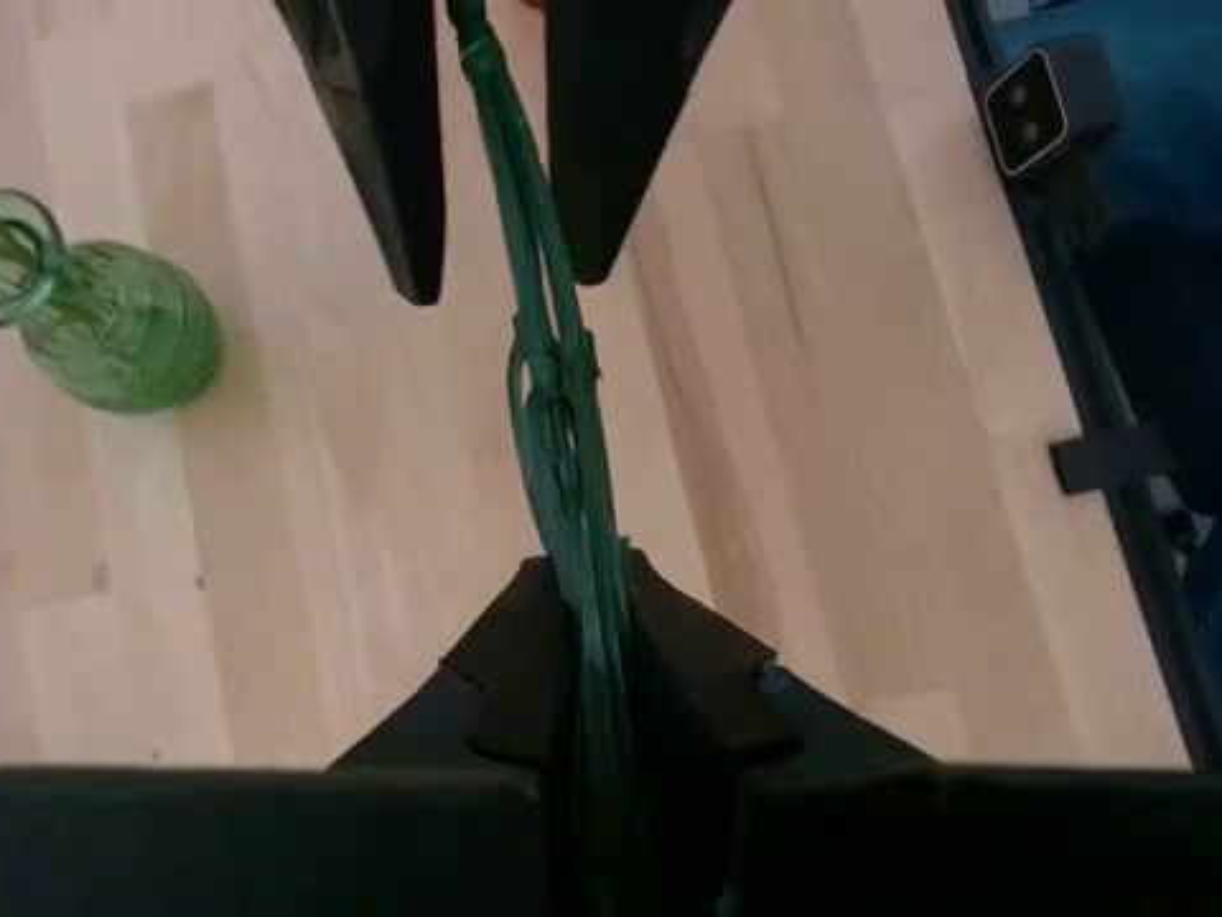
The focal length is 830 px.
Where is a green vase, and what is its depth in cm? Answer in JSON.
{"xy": [105, 306], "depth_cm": 32.6}
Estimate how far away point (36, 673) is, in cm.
40.0
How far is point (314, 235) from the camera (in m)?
0.420
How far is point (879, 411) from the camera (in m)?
0.390
